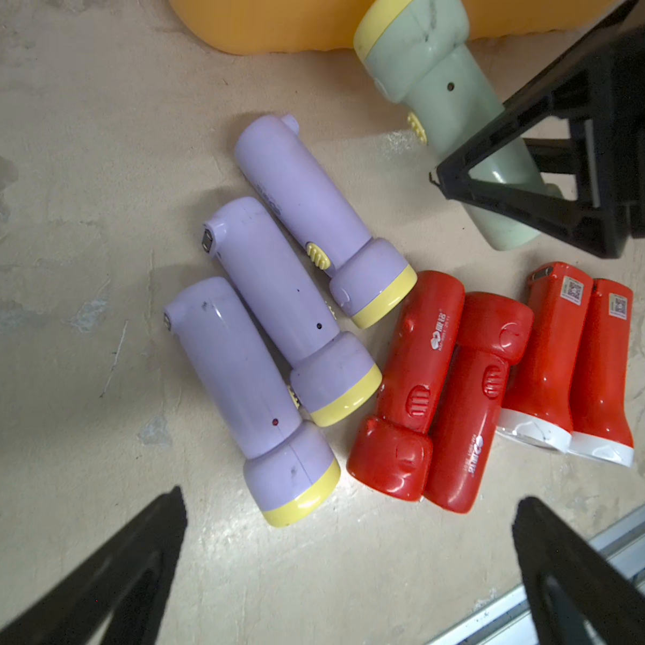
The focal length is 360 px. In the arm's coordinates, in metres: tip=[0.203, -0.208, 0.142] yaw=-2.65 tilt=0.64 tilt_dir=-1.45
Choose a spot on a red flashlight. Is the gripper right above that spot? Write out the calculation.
Red flashlight: at (495, 319)
Where the gripper would land: (307, 445)
Offset right in the image ~ 0.109 m
Offset up in the image ~ 0.062 m
Image right, in the arm's axes = (cos(yaw), sin(yaw)) = (cos(-2.65), sin(-2.65)) = (-0.882, -0.472)
Image up, in the arm's axes = (-sin(yaw), cos(yaw)) = (0.472, -0.882)
Move = offset right * image right + offset up * image up = 0.109 * (-0.882, -0.472) + 0.062 * (0.472, -0.882) = (-0.067, -0.106) m
Target = tip + move = (0.203, -0.208) + (-0.067, -0.106) = (0.136, -0.314) m
Distance to move = sqrt((-0.067)**2 + (-0.106)**2) = 0.125 m
Lined up (within 0.02 m)? 0.125 >= 0.02, so no
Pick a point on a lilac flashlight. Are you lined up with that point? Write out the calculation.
Lilac flashlight: at (370, 272)
Where the gripper would land: (307, 445)
Offset right in the image ~ 0.032 m
Offset up in the image ~ 0.084 m
Image right, in the arm's axes = (cos(yaw), sin(yaw)) = (cos(-2.65), sin(-2.65)) = (-0.882, -0.472)
Image up, in the arm's axes = (-sin(yaw), cos(yaw)) = (0.472, -0.882)
Move = offset right * image right + offset up * image up = 0.032 * (-0.882, -0.472) + 0.084 * (0.472, -0.882) = (0.011, -0.089) m
Target = tip + move = (0.203, -0.208) + (0.011, -0.089) = (0.214, -0.297) m
Distance to move = sqrt(0.011**2 + (-0.089)**2) = 0.090 m
Lined up (within 0.02 m)? 0.090 >= 0.02, so no
